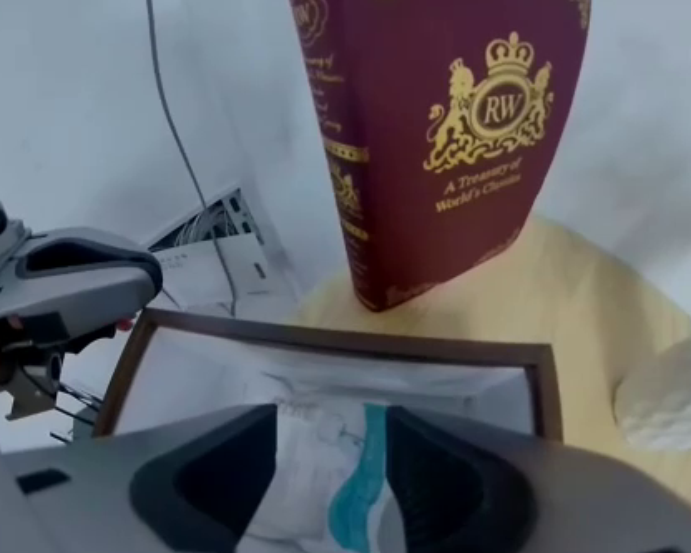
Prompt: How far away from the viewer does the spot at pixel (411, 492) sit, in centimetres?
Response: About 7.7 cm.

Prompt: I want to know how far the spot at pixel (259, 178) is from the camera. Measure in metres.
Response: About 0.541 m.

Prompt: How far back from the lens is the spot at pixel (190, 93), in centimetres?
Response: About 36.9 cm.

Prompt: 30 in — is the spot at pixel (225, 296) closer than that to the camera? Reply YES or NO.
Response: YES.

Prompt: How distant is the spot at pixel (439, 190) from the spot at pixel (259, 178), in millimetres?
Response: About 516 mm.

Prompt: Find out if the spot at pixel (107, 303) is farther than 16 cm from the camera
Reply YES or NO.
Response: NO.

